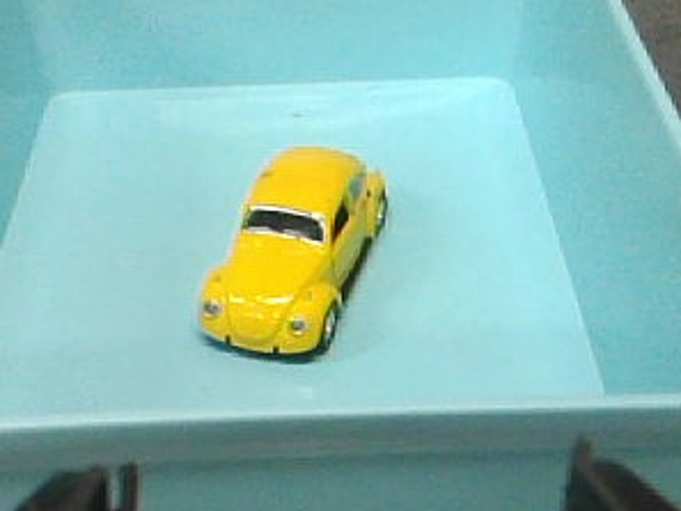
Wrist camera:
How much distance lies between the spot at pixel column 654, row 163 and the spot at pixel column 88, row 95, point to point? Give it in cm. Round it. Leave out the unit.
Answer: 29
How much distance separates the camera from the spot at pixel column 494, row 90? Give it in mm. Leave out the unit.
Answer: 526
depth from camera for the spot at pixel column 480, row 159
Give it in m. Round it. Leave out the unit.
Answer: 0.48
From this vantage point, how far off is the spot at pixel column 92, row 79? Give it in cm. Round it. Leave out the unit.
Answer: 53
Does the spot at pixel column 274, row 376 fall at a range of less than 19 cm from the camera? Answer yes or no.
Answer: No.
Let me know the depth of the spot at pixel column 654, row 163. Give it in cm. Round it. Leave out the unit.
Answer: 33
